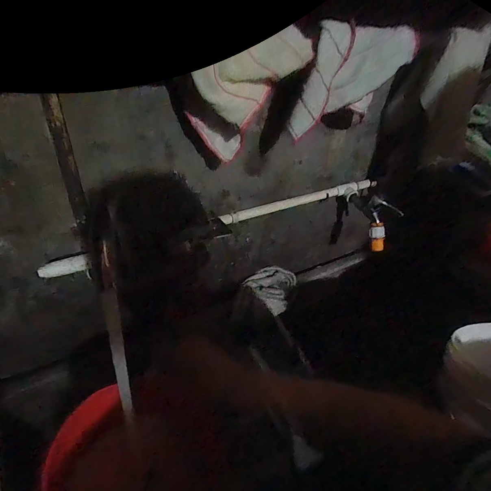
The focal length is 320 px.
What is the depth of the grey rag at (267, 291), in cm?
79.4
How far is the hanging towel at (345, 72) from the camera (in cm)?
50.8
